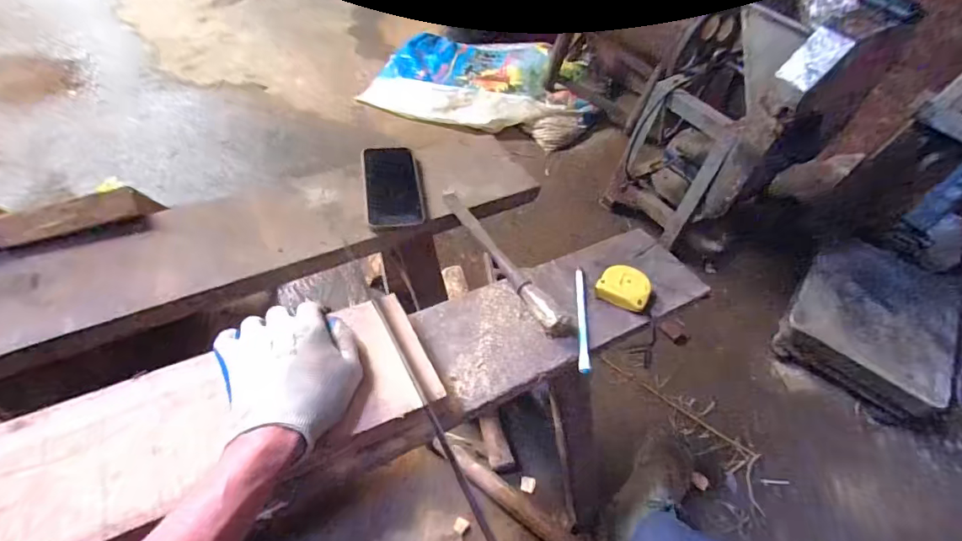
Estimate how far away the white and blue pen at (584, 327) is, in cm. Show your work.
Opposite edges: (580, 268), (584, 374)
Physical size across the line of sight ≈ 12.2 cm
Apparent size = √((584 − 580)² + (374 − 268)²) = 106 px
Focal length ≈ 470 px
Depth = focal length × physical size ÷ apparent size = 470 × 12.2 ÷ 106 = 54.1 cm
